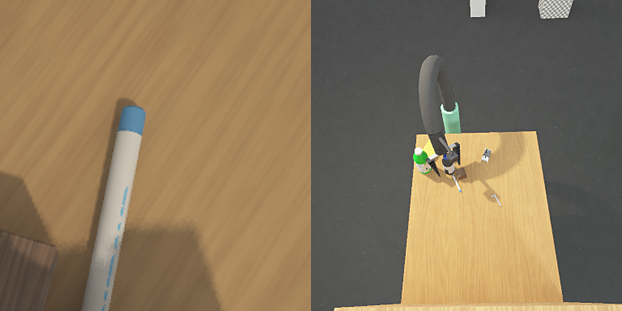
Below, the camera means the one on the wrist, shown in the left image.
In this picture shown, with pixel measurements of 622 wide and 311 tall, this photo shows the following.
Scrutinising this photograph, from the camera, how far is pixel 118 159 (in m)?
0.19

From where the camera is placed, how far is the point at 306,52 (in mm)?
216

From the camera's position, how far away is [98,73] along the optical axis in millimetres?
202

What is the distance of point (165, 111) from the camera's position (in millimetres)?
202

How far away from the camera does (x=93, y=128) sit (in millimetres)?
196

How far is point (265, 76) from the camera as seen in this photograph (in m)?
0.21
